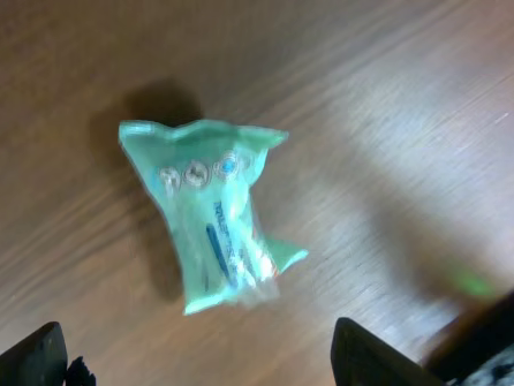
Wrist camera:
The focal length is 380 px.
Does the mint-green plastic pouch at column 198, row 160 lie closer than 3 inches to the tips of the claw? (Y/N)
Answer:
N
